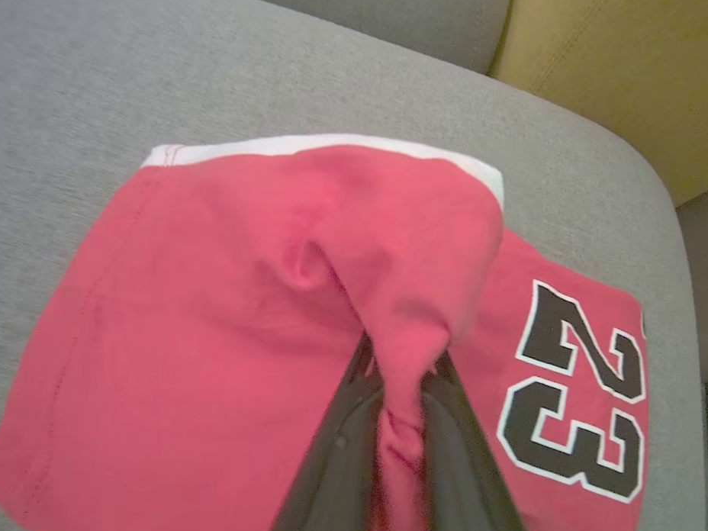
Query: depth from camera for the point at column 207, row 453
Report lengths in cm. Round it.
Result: Roughly 15 cm from the viewpoint.
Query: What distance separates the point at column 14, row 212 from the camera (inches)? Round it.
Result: I'd estimate 7 in.
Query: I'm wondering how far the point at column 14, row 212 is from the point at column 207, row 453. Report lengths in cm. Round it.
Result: approx 14 cm
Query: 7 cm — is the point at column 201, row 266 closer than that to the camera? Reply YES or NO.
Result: NO
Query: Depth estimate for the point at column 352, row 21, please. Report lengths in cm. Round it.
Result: Its depth is about 40 cm.
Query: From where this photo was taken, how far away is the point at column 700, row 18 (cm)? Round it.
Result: Maybe 26 cm.
